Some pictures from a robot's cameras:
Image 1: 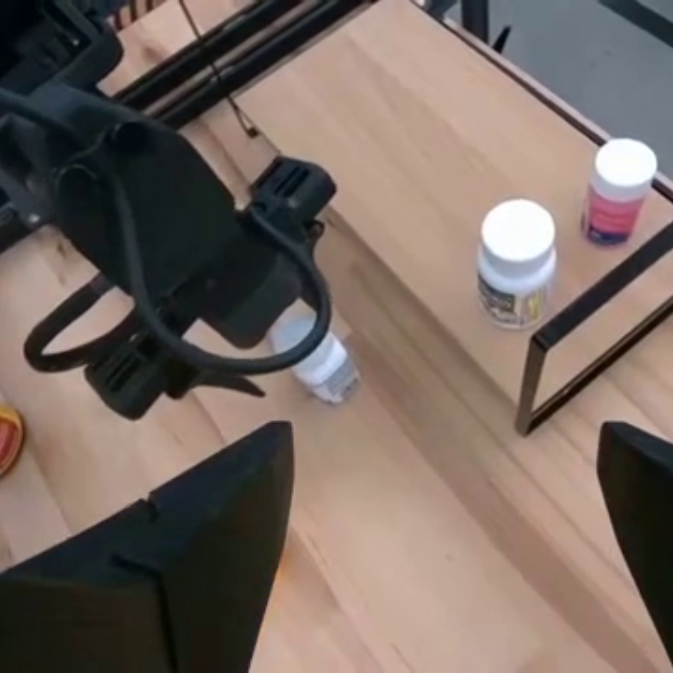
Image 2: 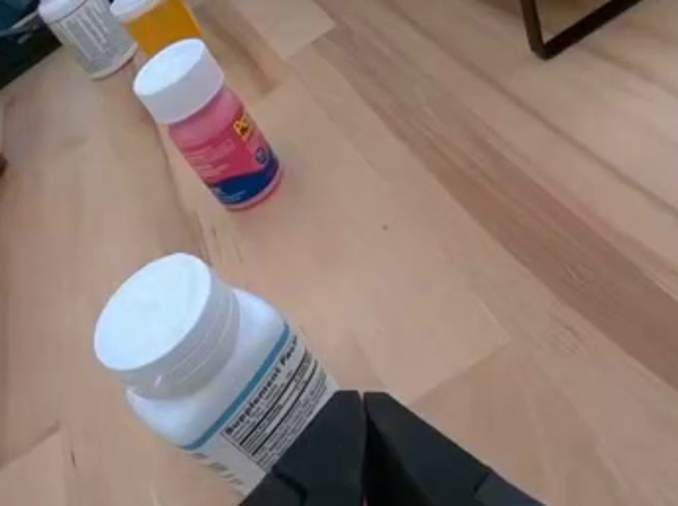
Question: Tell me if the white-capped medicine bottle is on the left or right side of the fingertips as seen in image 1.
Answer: Right

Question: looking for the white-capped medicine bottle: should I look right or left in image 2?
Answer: Left

